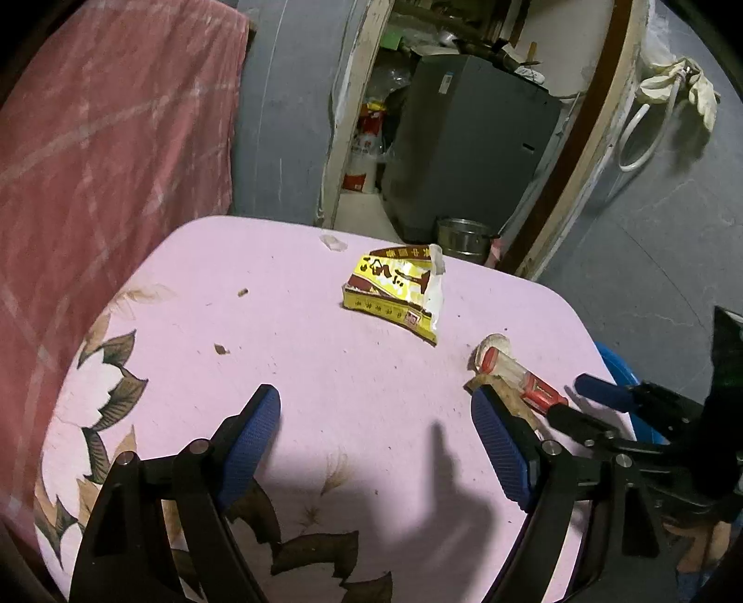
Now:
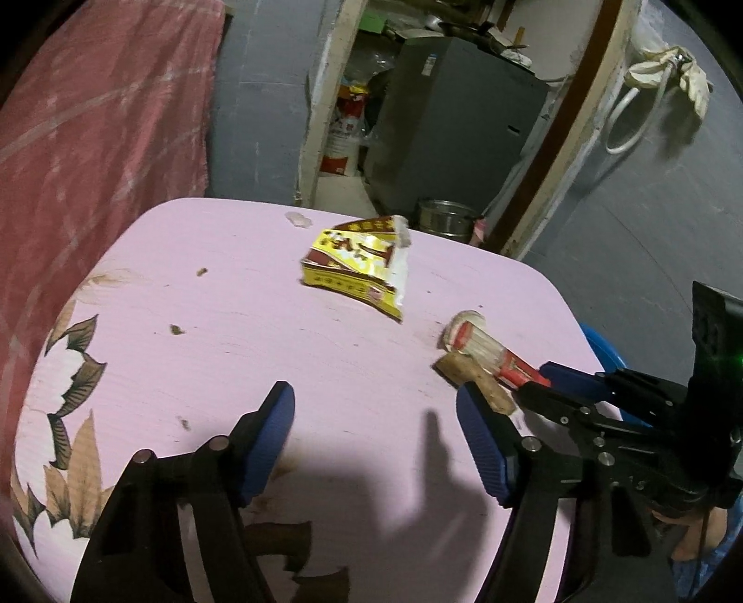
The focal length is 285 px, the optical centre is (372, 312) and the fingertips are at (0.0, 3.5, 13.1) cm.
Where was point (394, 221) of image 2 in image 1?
[430, 250]
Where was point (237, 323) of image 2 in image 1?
[281, 345]
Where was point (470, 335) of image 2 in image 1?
[496, 359]
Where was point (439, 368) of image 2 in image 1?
[470, 389]
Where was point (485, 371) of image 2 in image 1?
[513, 391]
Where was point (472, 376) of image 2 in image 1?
[501, 395]
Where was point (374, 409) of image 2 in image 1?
[412, 428]
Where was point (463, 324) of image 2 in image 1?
[490, 348]
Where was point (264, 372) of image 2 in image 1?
[307, 393]
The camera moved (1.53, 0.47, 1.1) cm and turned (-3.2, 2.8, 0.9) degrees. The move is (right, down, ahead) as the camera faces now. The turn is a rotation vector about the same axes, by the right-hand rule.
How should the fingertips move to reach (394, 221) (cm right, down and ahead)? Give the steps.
Match in image 1: (430, 250)
Lens distortion: small
With the camera's turn undone = (430, 250) rotated by (3.2, -2.8, -0.9) degrees = (415, 233)
Disparity in x = 415 - 394 = 21 px
Pixels from centre = 415 - 372 = 43 px
Depth = (focal length * move right - pixels from centre * move ahead) / disparity = (285 * 1.53 - 43 * 1.1) / 21 = (436.05 - 47.3) / 21 = 388.75 / 21 = 18.5 cm
Right of the camera: about 1.5 cm
Down from the camera: about -6.1 cm
Offset = (right, down, depth) - fingertips = (1.5, -6.1, 18.5) - (0.0, 3.5, 13.1) = (1.5, -9.6, 5.4) cm
Between the fingers? no
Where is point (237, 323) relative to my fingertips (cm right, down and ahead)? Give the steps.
Match in image 1: (281, 345)
Lens distortion: too large to triangulate
Estimated depth: about 14.6 cm
Right of the camera: about -7.5 cm
Down from the camera: about 0.6 cm
Offset = (right, down, depth) - fingertips = (-7.5, 0.6, 14.6) - (0.0, 3.5, 13.1) = (-7.5, -2.9, 1.5) cm
Between the fingers? no
